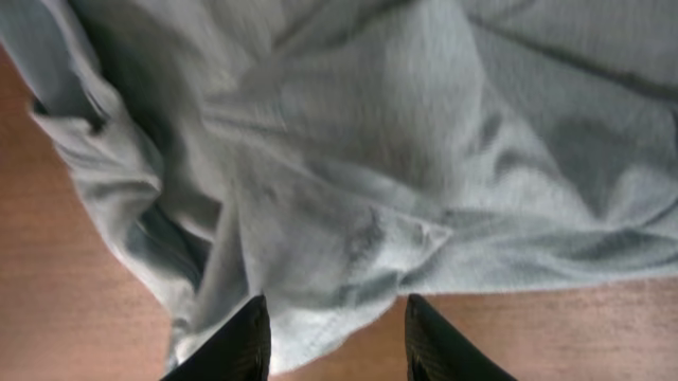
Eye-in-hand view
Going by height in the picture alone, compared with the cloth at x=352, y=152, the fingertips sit lower.
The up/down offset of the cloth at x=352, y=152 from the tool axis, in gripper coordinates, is 0.04 meters up.
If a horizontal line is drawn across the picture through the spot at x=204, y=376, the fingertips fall above it.
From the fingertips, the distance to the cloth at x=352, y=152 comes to 0.05 meters.
